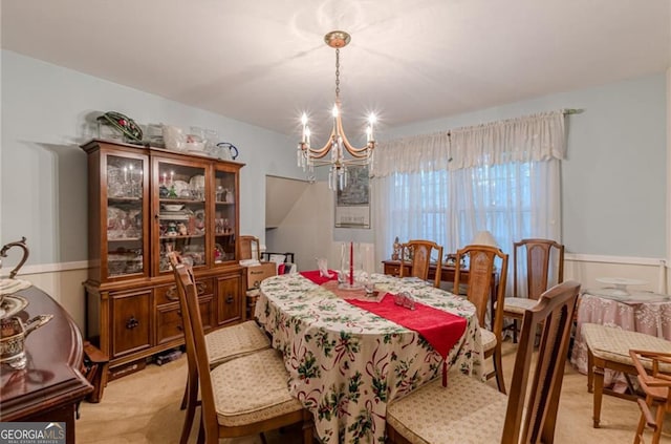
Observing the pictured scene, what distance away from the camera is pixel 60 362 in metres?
0.69

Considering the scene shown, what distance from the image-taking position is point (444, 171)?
3.64 meters

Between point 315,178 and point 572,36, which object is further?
point 315,178

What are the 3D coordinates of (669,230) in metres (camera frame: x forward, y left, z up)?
(2.53, -2.62, -0.07)

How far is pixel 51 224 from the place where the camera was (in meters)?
2.43

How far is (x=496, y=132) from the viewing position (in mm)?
3299

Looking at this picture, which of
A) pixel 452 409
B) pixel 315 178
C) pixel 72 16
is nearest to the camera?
pixel 452 409

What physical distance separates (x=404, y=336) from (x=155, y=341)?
87.3 inches

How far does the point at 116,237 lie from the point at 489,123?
360 centimetres

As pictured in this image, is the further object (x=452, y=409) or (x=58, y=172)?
(x=58, y=172)

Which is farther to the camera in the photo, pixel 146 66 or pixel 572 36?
pixel 146 66

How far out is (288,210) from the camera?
16.6 ft

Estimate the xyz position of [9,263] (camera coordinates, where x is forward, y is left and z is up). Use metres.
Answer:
(2.27, 2.29, -0.29)

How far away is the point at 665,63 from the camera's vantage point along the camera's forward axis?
2.44m

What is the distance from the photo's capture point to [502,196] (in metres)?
3.31

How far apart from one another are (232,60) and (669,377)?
3.09 metres

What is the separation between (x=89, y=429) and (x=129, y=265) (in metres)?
1.16

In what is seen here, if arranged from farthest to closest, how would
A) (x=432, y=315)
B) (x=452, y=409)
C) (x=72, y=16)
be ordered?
(x=72, y=16)
(x=432, y=315)
(x=452, y=409)

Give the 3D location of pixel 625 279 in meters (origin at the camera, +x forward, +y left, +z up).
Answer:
(2.57, -2.31, -0.46)

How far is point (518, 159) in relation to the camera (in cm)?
318

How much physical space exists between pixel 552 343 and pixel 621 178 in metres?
2.59

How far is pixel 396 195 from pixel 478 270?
1.87 meters

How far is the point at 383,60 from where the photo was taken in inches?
92.1
